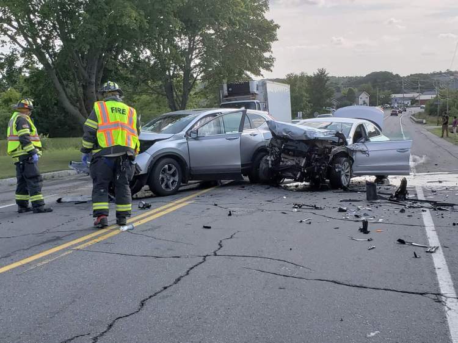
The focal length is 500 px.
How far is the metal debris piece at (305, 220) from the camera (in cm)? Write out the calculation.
Endpoints: (298, 221), (311, 219)
Real span: about 20.5 cm
Apparent span = sqrt((311 - 298)^2 + (221 - 219)^2) = 13 px
Distance from the camera = focal length * real span / apparent span = 500 * 20.5 / 13 = 788.5 cm
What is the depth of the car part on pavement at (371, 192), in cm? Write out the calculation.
Endpoints: (371, 181), (372, 200)
Real span: about 34.8 cm
Apparent span = sqrt((372 - 371)^2 + (200 - 181)^2) = 19 px
Distance from the camera = focal length * real span / apparent span = 500 * 34.8 / 19 = 915.8 cm
